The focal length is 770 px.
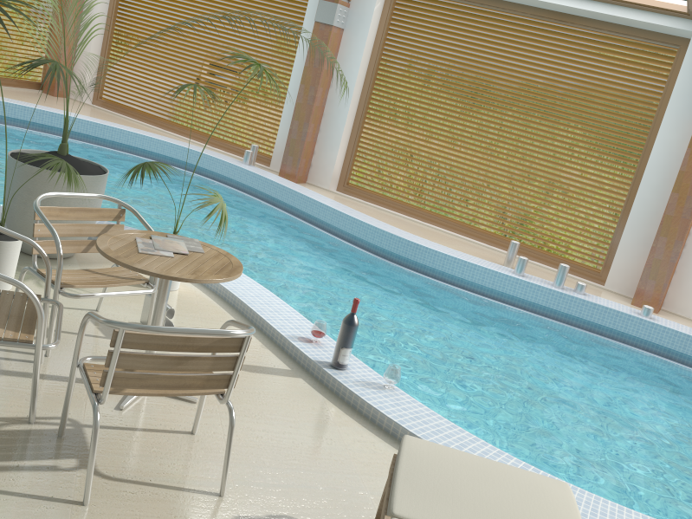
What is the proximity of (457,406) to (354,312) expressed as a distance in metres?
1.32

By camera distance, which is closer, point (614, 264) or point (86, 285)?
point (86, 285)

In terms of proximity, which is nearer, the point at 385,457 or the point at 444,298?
the point at 385,457

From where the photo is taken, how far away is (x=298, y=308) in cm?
648

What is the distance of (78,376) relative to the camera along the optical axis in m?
3.83

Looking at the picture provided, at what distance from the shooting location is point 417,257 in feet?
28.2

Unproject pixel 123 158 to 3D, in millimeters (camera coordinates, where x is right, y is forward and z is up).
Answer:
(-3086, 10671, 1393)

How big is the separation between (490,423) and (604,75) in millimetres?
5792

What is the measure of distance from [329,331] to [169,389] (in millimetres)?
3159

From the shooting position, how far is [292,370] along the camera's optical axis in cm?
456

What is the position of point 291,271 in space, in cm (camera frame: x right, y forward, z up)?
(-53, 746, -12)

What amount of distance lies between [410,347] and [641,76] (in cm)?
508

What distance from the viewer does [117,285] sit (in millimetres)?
4173

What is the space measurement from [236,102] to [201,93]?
271 inches

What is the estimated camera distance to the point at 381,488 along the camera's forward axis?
353 centimetres

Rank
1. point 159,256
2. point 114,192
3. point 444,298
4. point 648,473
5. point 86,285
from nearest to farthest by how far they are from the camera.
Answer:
point 159,256 → point 86,285 → point 648,473 → point 444,298 → point 114,192

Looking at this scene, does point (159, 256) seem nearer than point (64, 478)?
No

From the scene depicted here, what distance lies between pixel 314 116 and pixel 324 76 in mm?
554

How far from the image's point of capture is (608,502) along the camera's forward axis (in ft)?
12.4

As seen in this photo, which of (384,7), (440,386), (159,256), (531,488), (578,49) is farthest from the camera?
(384,7)

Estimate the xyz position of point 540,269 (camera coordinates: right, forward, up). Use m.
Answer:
(2.36, 9.31, -0.13)

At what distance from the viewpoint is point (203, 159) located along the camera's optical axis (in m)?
10.8

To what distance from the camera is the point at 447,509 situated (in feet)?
8.72
